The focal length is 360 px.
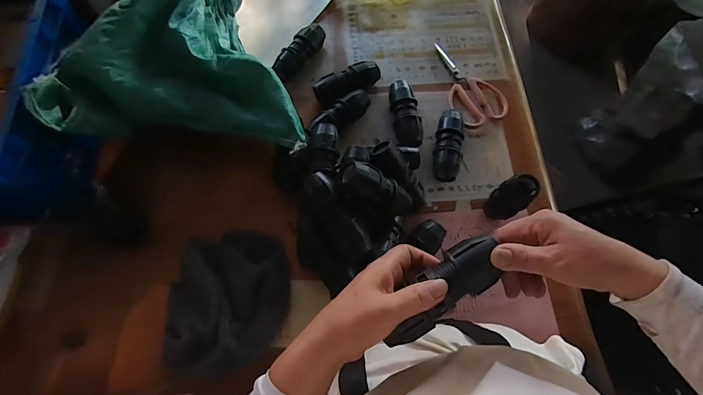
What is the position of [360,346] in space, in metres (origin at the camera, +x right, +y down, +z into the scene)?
(0.008, 0.116, 0.284)

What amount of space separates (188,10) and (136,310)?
444 millimetres

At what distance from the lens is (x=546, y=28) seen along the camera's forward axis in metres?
1.578

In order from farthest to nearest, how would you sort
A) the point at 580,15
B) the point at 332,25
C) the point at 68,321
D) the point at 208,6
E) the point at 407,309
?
the point at 580,15
the point at 332,25
the point at 208,6
the point at 68,321
the point at 407,309

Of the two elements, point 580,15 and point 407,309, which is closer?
point 407,309

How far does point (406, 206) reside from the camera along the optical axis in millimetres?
501

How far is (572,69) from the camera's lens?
1.563 m

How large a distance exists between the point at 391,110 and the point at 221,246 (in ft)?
1.135

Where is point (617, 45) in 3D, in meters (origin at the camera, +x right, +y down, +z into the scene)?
(1.179, -0.671, 1.539)

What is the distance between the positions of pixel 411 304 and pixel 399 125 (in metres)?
0.362

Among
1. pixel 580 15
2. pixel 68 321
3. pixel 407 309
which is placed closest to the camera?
pixel 407 309

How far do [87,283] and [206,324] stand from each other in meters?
0.207

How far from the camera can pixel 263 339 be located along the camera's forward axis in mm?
481

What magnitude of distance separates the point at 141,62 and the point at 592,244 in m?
0.570

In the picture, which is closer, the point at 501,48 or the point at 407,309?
the point at 407,309

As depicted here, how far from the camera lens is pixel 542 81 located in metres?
1.622

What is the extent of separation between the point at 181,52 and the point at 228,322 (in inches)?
14.62

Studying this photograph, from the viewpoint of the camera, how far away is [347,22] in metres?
0.694

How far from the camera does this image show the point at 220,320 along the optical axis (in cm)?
47.5

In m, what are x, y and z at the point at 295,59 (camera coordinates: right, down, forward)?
(-0.094, -0.236, 0.621)

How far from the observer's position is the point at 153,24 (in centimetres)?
50.3

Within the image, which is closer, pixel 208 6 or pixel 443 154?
pixel 443 154

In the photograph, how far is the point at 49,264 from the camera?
0.522 meters
